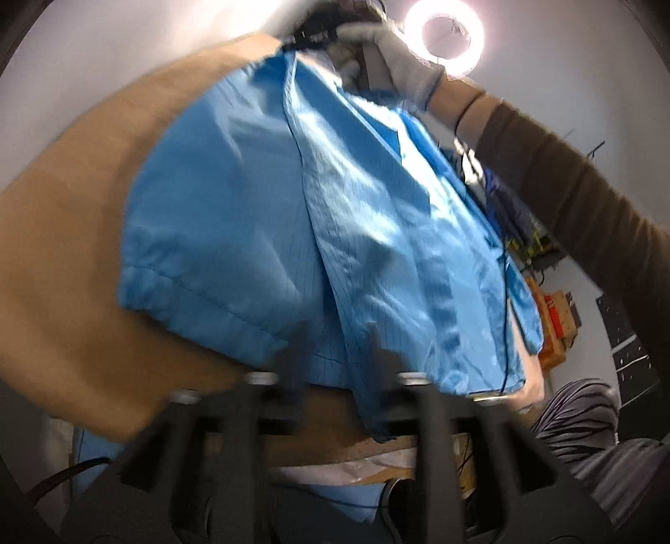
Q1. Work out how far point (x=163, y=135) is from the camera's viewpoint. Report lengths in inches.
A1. 5.2 inches

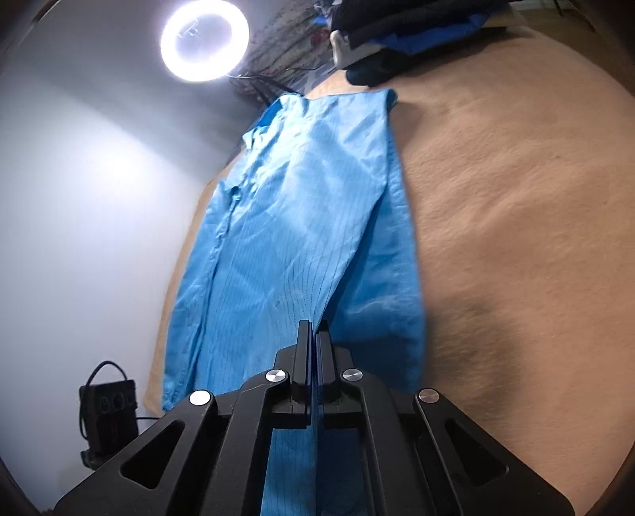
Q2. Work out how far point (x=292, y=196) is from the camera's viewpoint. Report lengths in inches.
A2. 10.1 inches

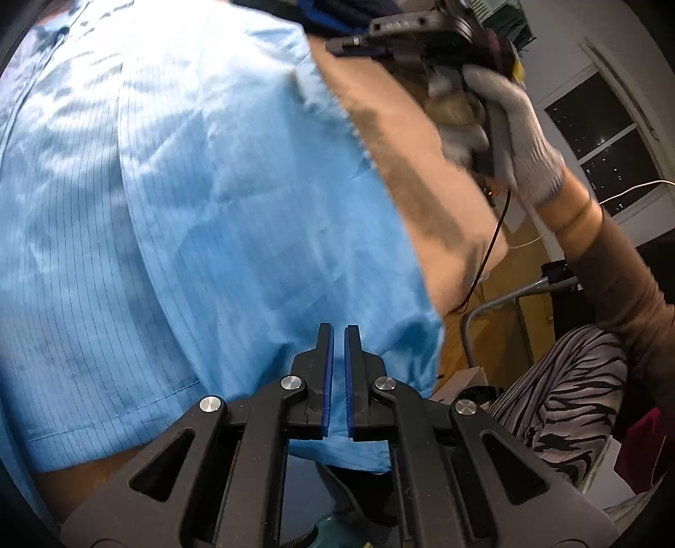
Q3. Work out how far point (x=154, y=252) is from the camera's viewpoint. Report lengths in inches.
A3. 4.7 inches

